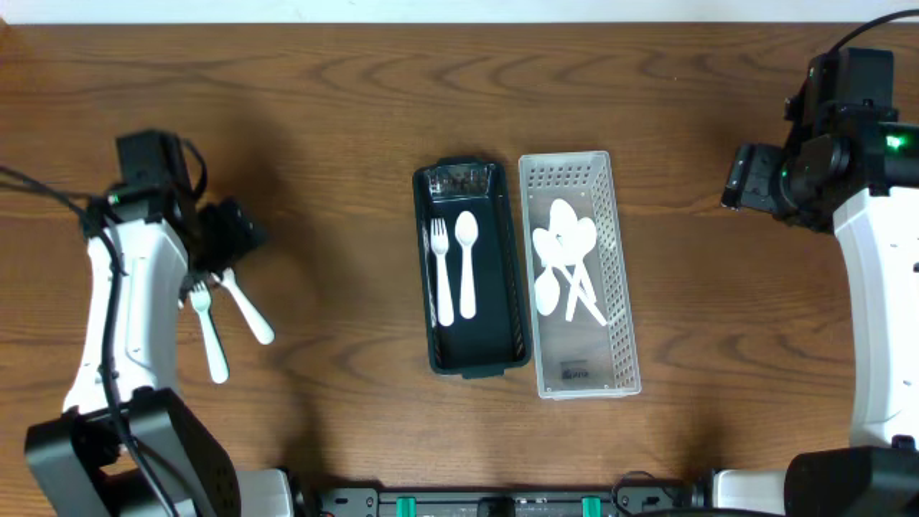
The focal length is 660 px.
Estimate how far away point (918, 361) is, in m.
0.41
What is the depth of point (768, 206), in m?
0.65
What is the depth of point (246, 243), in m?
0.75
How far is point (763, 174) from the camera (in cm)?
64.9
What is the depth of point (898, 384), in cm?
41.2
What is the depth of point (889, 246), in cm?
44.1
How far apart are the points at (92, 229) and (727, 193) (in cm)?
59.9
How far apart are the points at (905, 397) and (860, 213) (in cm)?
12.8
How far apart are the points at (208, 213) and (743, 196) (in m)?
0.57
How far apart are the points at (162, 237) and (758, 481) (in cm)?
56.0
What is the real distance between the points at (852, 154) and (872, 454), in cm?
21.1
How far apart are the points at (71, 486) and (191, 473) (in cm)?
7.2
